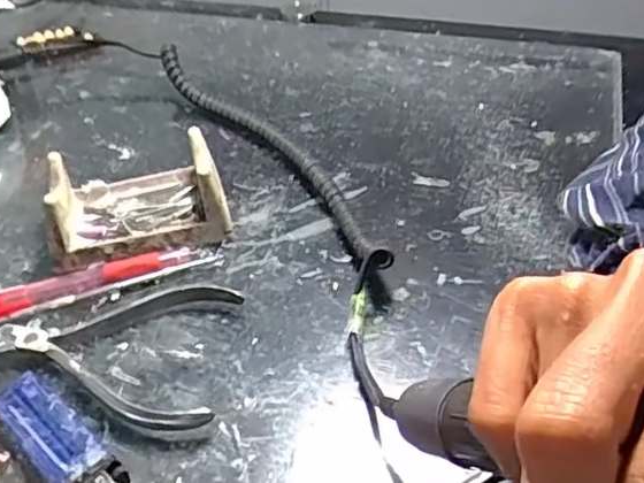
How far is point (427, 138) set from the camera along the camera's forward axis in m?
0.465

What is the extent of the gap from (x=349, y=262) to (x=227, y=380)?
3.79 inches

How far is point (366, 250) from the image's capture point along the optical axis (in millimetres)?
364

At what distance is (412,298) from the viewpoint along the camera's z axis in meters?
0.355

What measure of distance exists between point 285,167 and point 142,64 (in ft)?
0.612

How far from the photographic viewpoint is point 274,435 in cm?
29.7

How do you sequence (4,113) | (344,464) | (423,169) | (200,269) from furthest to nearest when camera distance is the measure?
1. (4,113)
2. (423,169)
3. (200,269)
4. (344,464)

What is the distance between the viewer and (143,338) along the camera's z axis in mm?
339

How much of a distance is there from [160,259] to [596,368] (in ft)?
0.905

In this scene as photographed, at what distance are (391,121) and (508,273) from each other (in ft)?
0.529

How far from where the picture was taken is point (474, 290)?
357 mm

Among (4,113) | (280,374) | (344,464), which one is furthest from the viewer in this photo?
(4,113)

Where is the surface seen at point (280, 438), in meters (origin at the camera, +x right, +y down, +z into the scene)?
(-0.018, 0.084, 0.296)

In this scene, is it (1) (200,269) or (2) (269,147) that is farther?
(2) (269,147)

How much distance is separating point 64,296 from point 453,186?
0.759 ft

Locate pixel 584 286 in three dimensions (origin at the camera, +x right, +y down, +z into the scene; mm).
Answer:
(61, 11, 162)

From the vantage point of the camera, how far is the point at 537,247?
0.381 m

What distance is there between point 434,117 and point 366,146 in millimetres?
59

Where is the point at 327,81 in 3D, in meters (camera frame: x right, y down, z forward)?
(0.004, -0.122, 0.526)

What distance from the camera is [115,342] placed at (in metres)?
0.338

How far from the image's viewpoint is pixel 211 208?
1.242ft

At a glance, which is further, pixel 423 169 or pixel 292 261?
pixel 423 169

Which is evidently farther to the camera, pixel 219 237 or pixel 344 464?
pixel 219 237
